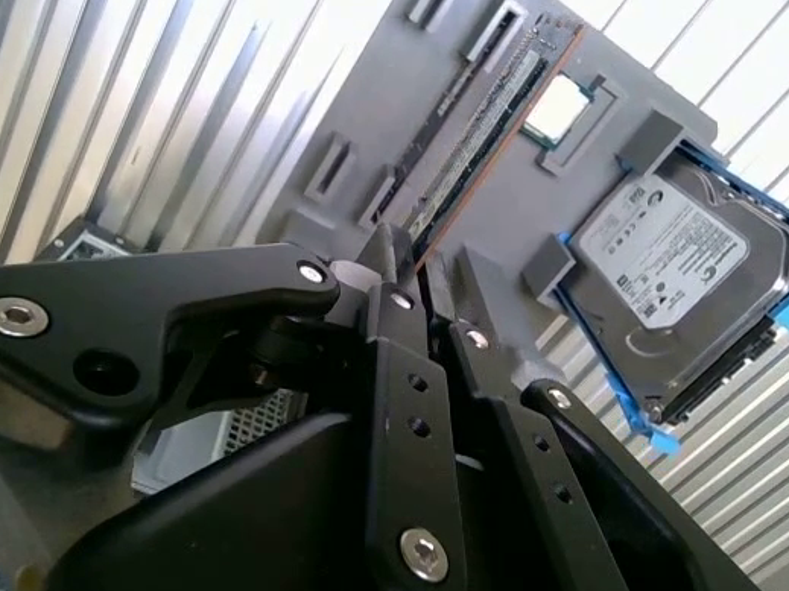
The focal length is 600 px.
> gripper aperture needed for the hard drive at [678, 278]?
About 4.0 in across.
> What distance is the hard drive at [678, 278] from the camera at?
Around 11.4 in.
